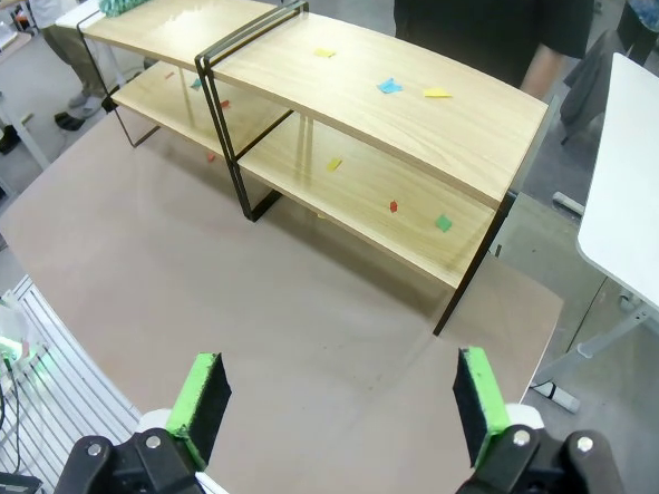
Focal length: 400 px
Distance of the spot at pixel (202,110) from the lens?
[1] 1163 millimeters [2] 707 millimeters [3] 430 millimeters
[2] 707 millimeters
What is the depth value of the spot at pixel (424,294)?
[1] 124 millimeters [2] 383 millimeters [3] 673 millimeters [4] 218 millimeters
[3] 673 millimeters
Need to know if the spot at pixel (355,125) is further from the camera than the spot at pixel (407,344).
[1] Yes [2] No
[2] No
